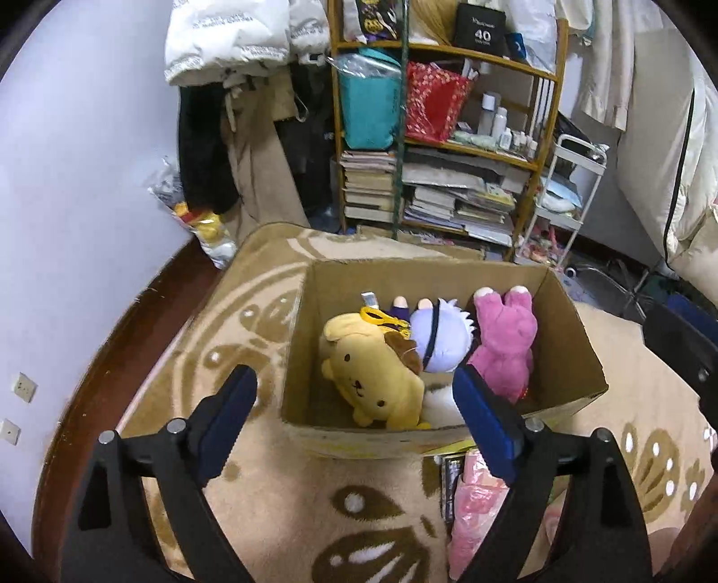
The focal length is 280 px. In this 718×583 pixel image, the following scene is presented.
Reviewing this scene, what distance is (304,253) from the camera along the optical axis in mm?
435

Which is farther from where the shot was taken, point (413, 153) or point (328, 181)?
point (328, 181)

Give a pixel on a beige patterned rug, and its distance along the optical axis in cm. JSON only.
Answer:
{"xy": [278, 484], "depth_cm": 20.7}

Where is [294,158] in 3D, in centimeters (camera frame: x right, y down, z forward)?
(-22.8, -50.1, 93.1)

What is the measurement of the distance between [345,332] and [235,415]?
0.540ft

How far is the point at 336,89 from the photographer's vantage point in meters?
0.682

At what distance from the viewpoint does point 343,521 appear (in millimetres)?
184

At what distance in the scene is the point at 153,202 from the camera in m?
0.782

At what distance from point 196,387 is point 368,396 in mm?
217

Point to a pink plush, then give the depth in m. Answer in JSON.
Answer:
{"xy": [502, 341], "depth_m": 0.227}

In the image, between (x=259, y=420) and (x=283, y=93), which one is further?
(x=283, y=93)

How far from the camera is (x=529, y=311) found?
0.772 feet

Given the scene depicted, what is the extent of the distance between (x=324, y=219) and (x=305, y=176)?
0.220 meters

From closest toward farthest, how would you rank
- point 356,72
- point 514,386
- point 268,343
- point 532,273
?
1. point 514,386
2. point 532,273
3. point 268,343
4. point 356,72

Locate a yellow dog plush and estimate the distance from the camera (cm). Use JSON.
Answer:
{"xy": [372, 372], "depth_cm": 21.2}

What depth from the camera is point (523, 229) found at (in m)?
0.889

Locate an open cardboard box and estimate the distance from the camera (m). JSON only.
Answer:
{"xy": [579, 341], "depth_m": 0.186}

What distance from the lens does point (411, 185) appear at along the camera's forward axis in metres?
0.913

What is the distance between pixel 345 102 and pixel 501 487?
3.033ft

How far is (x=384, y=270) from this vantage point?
0.805 ft

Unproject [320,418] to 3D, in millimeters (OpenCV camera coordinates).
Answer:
(-33, 120, 245)

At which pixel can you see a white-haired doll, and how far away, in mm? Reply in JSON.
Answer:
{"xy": [439, 336], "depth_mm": 245}
